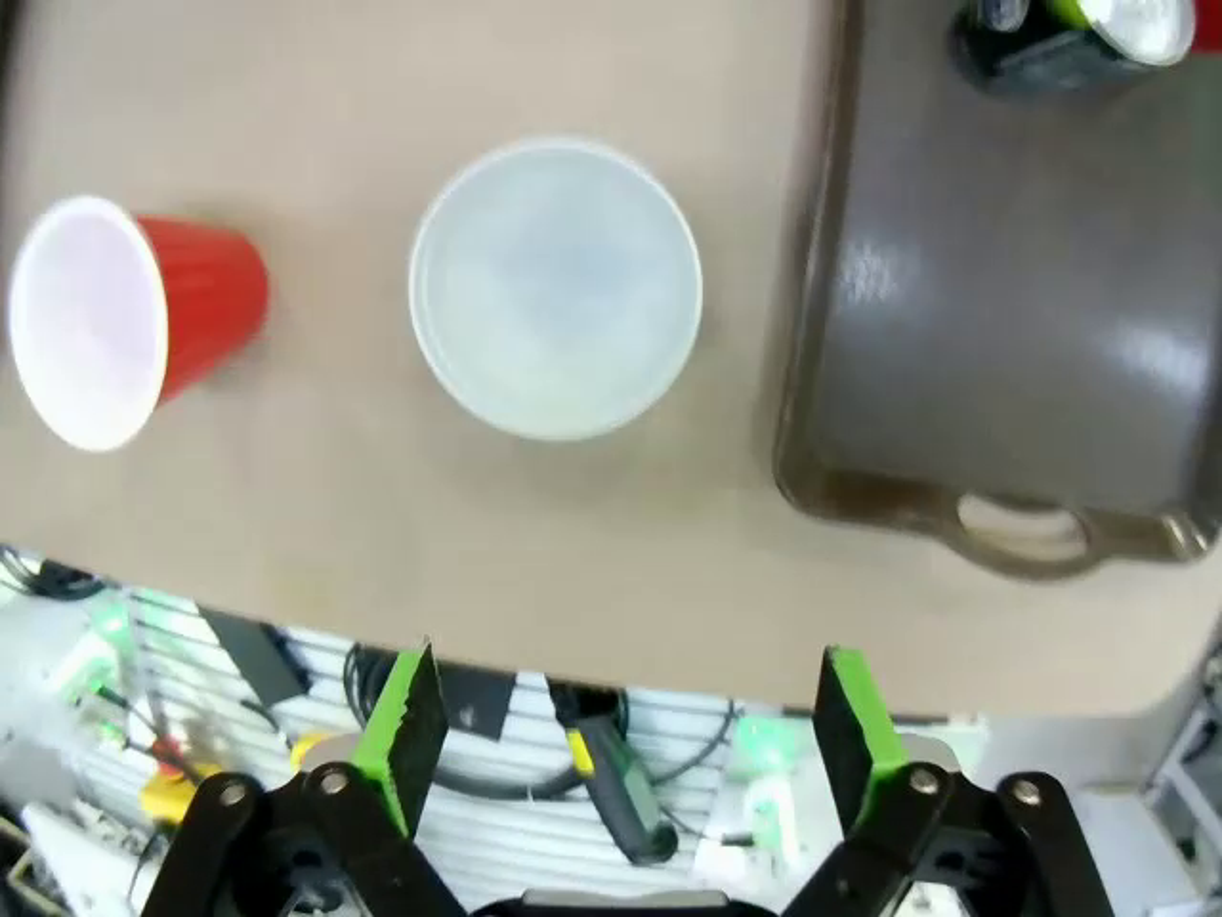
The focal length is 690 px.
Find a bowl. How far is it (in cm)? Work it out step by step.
Location: (556, 287)
Edge pixels: (555, 140), (555, 440)
Size in pixels = 440 - 140 = 300 px
Actual size ≈ 11.8 cm
Distance = focal length × actual size / size in pixels = 690 × 11.8 / 300 = 27.1 cm
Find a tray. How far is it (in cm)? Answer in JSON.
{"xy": [993, 327], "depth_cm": 28.9}
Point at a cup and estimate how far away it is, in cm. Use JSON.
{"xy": [125, 316], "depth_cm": 21.1}
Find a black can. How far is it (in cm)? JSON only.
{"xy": [1070, 33], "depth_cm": 16.2}
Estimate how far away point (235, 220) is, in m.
0.297
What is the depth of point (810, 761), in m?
0.542
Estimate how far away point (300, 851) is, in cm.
9.1
